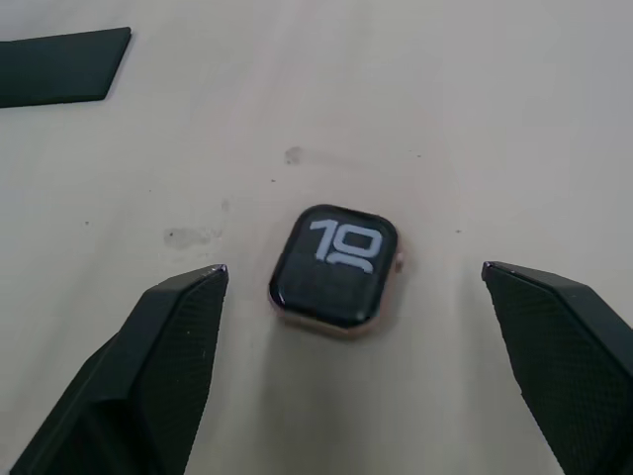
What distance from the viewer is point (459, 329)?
10.9cm

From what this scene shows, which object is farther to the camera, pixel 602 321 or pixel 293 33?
pixel 293 33

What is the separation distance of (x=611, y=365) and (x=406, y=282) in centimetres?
6.1

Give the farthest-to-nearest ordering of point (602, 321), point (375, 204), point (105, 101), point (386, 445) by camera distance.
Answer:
point (105, 101)
point (375, 204)
point (386, 445)
point (602, 321)

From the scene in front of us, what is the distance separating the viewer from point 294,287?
0.112 meters

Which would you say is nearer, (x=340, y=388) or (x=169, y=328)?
(x=169, y=328)

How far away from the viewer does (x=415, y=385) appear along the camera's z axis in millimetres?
104

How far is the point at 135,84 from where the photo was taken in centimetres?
18.9

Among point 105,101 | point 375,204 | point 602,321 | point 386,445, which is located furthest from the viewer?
point 105,101

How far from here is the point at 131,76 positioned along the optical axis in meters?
0.193

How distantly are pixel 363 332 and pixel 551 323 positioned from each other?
50mm

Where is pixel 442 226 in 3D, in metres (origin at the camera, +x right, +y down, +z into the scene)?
(0.040, -0.005, 0.126)

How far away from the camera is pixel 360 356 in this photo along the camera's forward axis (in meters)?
0.109

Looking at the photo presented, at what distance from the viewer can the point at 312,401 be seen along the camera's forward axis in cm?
10.5

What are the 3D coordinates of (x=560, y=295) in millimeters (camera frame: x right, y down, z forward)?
(45, 10, 72)

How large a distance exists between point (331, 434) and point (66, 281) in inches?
4.06

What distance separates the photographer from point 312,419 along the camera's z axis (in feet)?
0.336

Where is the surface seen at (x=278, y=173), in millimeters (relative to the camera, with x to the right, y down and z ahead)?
(-15, -25, 148)

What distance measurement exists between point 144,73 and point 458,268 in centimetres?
17.5

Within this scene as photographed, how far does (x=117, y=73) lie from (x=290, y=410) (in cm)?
18.5

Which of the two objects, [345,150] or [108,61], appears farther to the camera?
[108,61]

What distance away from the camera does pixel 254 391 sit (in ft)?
0.352

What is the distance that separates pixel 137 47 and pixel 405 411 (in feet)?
0.708
